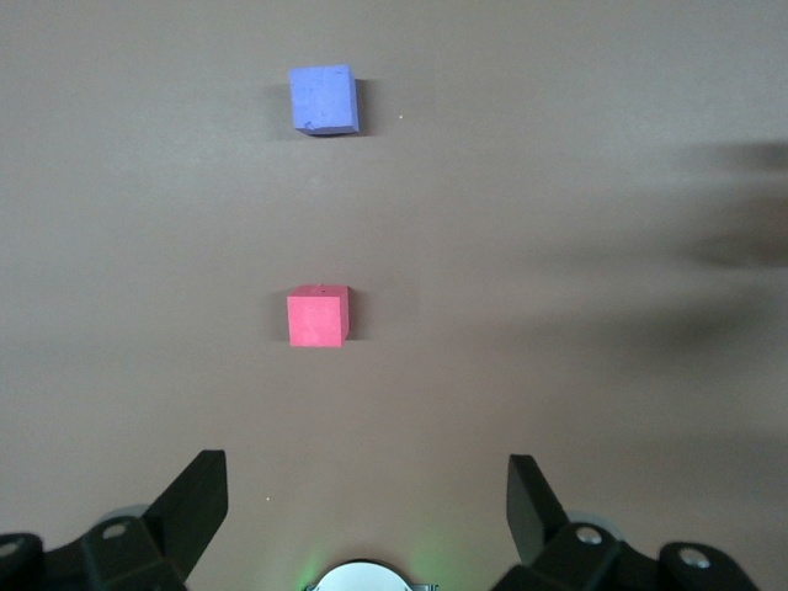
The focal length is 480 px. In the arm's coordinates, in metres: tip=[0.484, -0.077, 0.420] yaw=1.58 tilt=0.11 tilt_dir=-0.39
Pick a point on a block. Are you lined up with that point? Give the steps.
Block: at (321, 89)
Going straight down, the gripper lands at: (404, 285)
Error right in the image ≈ -0.078 m
Error up in the image ≈ 0.214 m
Image right, in the arm's axes = (cos(yaw), sin(yaw)) = (cos(1.58), sin(1.58)) = (-0.009, 1.000)
Image up, in the arm's axes = (-sin(yaw), cos(yaw)) = (-1.000, -0.009)
Move = error right * image right + error up * image up = -0.078 * (-0.009, 1.000) + 0.214 * (-1.000, -0.009) = (-0.213, -0.080) m
Target = tip + move = (0.484, -0.077) + (-0.213, -0.080) = (0.271, -0.157) m
Distance to move = sqrt((-0.213)^2 + (-0.080)^2) = 0.228 m
Lined up (within 0.02 m)? 0.228 >= 0.02, so no
